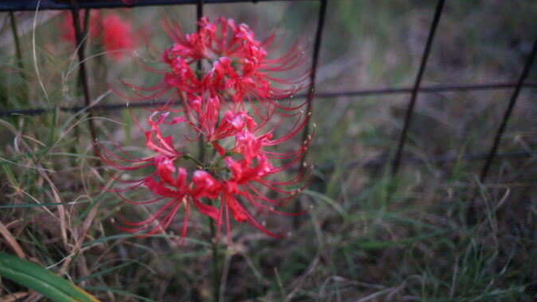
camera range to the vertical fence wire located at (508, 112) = 29.0 inches.
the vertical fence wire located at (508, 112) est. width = 0.2 inches.
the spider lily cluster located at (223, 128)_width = 7.6 inches.
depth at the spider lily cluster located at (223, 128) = 19.6 inches.
